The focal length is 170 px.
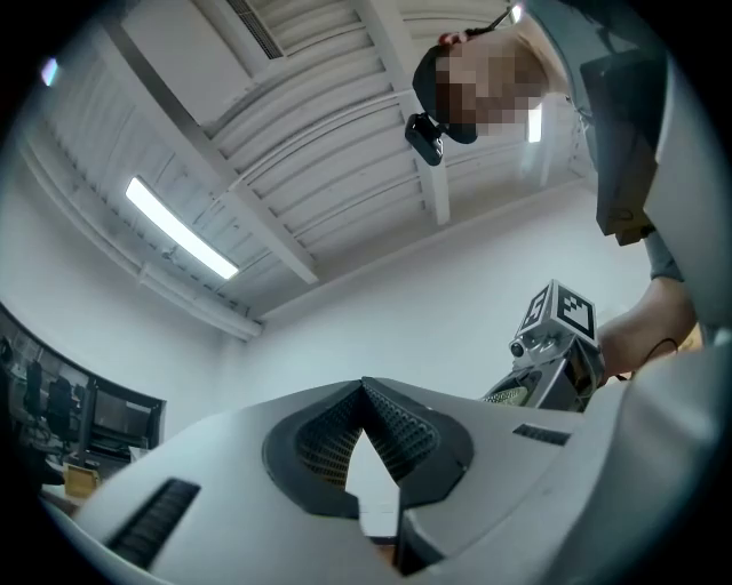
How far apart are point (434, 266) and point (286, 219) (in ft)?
4.28

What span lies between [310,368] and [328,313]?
535 millimetres

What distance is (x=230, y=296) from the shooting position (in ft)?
5.63

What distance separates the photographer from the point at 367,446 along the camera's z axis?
0.88 metres

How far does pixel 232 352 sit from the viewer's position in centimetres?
178.4

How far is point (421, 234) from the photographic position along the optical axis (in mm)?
1472

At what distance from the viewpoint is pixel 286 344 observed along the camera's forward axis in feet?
5.43

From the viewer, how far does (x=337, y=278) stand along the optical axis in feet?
5.35

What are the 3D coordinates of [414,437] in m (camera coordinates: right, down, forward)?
(0.022, 0.067, 0.062)

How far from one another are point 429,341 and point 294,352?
124.6 cm

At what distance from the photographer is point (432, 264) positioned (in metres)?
1.43

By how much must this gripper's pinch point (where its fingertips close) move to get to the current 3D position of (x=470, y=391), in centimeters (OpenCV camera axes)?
(62.4, 56.6, 74.6)

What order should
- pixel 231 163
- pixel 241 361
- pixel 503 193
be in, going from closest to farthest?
pixel 231 163 → pixel 503 193 → pixel 241 361

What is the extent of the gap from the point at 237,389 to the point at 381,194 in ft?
8.07

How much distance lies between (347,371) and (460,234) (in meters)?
1.56

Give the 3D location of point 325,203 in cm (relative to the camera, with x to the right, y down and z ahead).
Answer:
(-32.5, -68.8, 128.8)

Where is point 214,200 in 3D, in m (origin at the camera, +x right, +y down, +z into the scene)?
(-1.072, -0.630, 0.907)

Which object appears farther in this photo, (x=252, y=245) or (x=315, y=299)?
(x=315, y=299)

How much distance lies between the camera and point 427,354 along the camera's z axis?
1097mm

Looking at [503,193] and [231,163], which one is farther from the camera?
[503,193]

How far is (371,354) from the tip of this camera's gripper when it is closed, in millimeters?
1236

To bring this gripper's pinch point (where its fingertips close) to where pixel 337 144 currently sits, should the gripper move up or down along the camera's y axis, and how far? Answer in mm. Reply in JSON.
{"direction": "up", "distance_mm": 1058}

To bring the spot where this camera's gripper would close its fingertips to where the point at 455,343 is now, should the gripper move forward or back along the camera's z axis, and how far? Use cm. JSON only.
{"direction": "forward", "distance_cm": 94.4}

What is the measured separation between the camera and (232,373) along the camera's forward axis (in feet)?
5.29

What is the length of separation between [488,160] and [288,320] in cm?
265.2

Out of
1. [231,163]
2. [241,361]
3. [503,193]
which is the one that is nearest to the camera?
[231,163]

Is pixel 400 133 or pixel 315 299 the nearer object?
pixel 400 133
